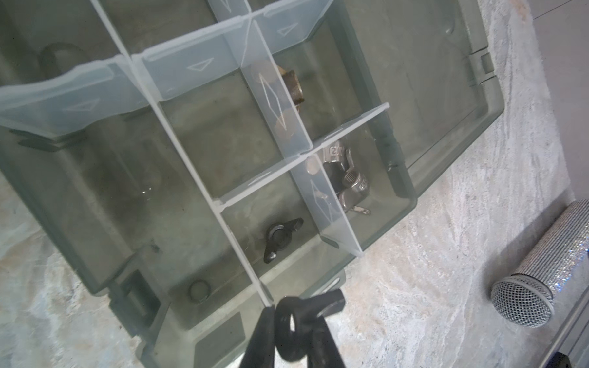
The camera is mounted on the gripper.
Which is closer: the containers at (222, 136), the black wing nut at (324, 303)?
black wing nut
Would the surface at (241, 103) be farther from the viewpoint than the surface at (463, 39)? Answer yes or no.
No.
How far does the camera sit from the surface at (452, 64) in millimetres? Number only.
251
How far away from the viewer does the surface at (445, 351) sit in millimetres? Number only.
254
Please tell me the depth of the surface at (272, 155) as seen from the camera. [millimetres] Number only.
175
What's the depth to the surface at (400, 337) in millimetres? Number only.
229
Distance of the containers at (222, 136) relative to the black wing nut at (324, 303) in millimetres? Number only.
125
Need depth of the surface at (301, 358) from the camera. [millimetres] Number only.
83
